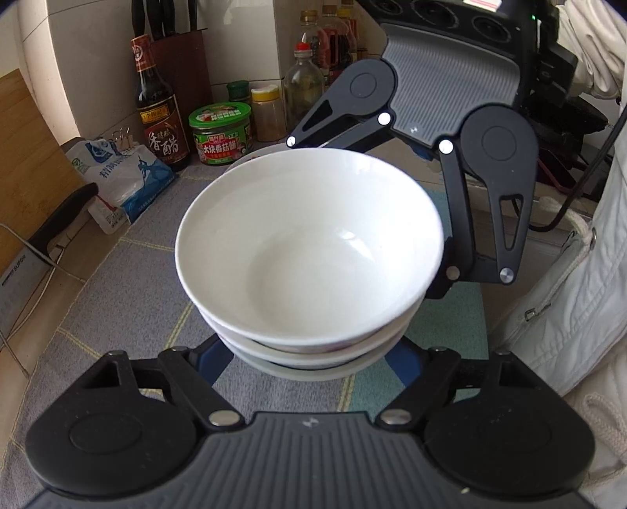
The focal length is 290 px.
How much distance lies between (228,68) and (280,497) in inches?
23.13

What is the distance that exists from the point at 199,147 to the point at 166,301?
0.908 feet

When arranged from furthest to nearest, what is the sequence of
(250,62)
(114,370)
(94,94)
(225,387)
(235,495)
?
(250,62) > (94,94) > (225,387) > (114,370) > (235,495)

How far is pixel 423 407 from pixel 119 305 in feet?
0.971

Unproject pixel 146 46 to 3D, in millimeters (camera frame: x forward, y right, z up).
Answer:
(287, -239, 312)

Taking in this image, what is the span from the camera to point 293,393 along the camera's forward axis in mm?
211

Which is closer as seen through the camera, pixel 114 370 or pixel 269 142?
pixel 114 370

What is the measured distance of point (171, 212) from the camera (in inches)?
13.97

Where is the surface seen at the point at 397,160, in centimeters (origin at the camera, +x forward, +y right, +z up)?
(42.9, 13.7, 15.9)

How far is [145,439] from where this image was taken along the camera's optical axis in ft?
0.153

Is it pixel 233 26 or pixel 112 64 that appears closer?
pixel 112 64

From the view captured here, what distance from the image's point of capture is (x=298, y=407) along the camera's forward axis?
203mm

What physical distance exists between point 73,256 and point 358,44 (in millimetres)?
817

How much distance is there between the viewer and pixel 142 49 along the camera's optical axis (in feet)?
0.936

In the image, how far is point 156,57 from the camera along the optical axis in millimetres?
322

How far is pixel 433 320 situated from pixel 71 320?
0.369 m

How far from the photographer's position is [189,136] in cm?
43.7

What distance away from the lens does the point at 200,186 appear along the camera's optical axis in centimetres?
39.2

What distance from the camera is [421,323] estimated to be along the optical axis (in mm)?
230

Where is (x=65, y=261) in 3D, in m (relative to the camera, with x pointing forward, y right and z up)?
(0.306, -0.347, 0.000)

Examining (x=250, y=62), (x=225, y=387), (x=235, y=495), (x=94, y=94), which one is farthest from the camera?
(x=250, y=62)

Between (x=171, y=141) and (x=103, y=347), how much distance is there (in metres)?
0.325

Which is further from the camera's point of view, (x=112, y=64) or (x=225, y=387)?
(x=112, y=64)
